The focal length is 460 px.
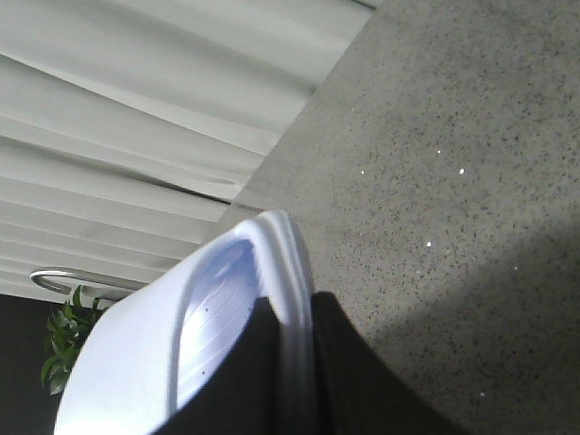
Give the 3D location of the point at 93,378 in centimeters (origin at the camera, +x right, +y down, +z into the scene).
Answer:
(-7.1, 5.8, 17.2)

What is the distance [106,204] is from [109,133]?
35.3 centimetres

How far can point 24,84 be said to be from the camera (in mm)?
770

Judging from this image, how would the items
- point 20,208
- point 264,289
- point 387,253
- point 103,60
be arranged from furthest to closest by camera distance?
point 20,208 → point 103,60 → point 387,253 → point 264,289

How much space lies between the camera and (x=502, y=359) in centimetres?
27.7

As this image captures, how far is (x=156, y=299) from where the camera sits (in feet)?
0.56

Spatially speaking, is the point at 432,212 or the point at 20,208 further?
the point at 20,208

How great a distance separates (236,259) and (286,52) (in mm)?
568

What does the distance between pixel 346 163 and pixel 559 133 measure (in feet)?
0.93

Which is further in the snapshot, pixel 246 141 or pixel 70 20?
pixel 246 141

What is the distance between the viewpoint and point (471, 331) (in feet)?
1.00

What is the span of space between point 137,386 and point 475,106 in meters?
0.31

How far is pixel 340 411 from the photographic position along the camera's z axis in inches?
2.70

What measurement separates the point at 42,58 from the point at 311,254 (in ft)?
1.61

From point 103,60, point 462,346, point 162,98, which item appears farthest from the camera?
point 162,98

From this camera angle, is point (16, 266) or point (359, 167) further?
point (16, 266)

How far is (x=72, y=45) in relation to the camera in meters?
0.67

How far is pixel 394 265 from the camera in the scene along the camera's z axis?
40.3 cm

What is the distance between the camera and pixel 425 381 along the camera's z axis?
13.11 inches

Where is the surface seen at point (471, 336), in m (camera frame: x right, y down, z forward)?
(0.118, 0.077, 0.303)

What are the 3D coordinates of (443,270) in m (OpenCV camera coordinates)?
(0.114, 0.039, 0.344)

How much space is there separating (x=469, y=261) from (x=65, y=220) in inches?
45.84

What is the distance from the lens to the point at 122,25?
2.152 feet
